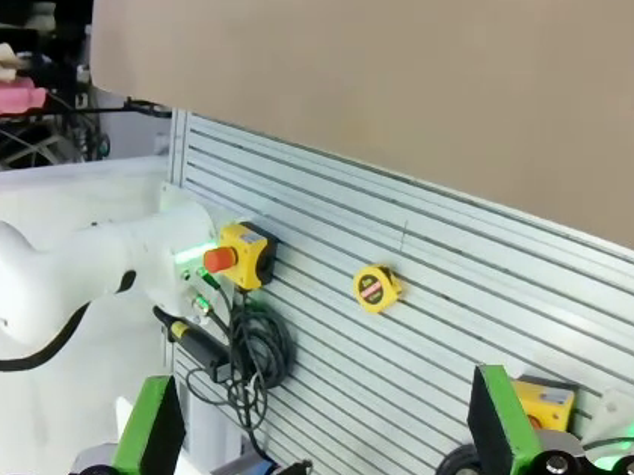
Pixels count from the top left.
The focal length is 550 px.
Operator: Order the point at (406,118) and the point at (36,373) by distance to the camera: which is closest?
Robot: The point at (406,118).
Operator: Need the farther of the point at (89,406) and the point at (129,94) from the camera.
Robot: The point at (89,406).
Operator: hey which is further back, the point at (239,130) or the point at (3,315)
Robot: The point at (239,130).
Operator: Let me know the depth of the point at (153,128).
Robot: 2436 millimeters.
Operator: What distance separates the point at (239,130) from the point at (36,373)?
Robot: 1538 millimeters.
